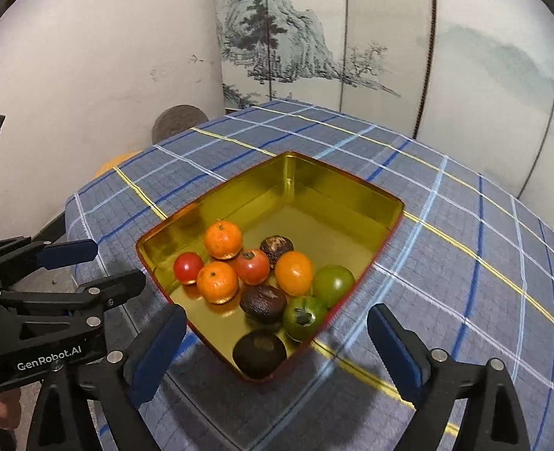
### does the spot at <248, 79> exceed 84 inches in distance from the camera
no

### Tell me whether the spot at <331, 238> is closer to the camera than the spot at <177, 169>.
yes

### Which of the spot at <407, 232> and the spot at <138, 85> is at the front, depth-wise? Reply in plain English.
Comparing the spot at <407, 232> and the spot at <138, 85>, the smaller distance from the camera belongs to the spot at <407, 232>.

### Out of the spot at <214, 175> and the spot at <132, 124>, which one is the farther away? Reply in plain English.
Comparing how far the spot at <214, 175> and the spot at <132, 124> are from the camera, the farther is the spot at <132, 124>.

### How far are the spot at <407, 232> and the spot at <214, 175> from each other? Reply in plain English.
The 3D distance between the spot at <407, 232> and the spot at <214, 175> comes to 11.8 inches.

